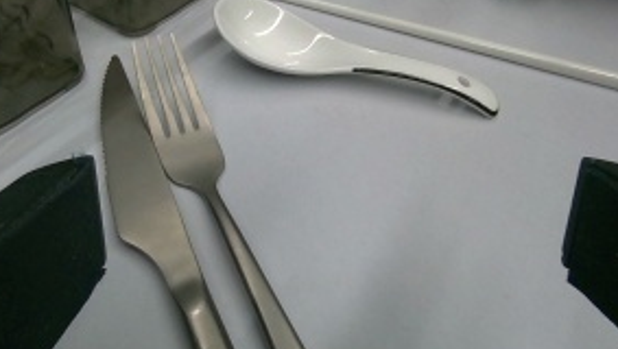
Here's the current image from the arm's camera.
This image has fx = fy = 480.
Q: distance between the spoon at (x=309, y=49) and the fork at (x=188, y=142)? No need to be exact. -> 3 inches
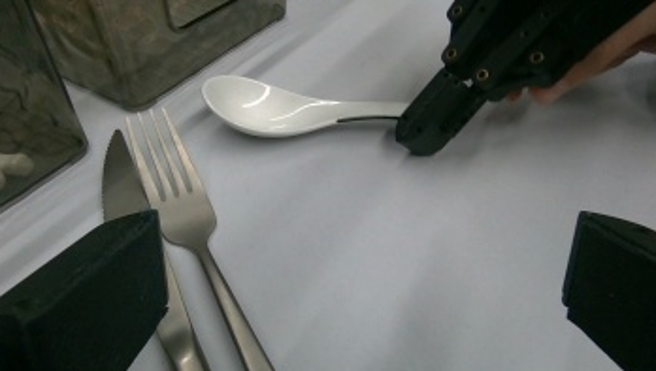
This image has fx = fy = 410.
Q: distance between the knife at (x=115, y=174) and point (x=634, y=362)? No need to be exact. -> 8 inches
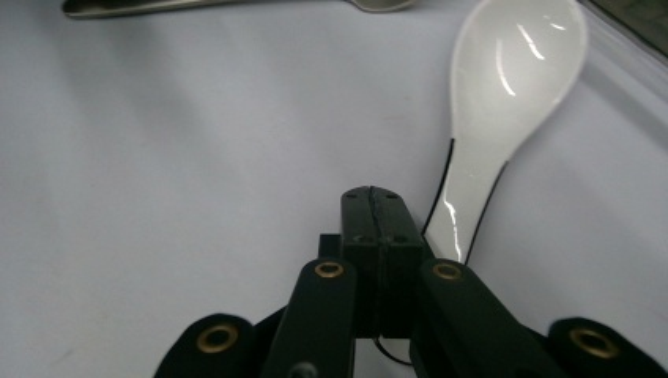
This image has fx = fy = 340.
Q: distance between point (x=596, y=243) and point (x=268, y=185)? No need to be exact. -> 4 inches
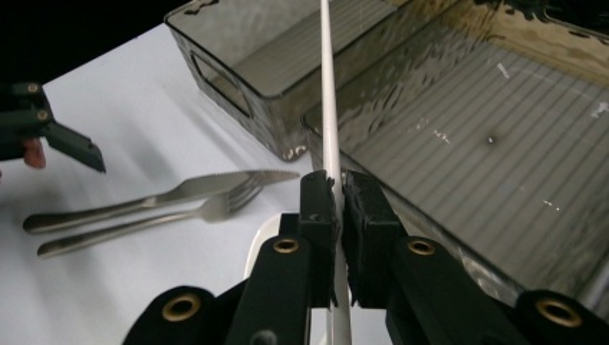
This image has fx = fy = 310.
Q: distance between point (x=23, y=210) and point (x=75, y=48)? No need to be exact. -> 10 inches
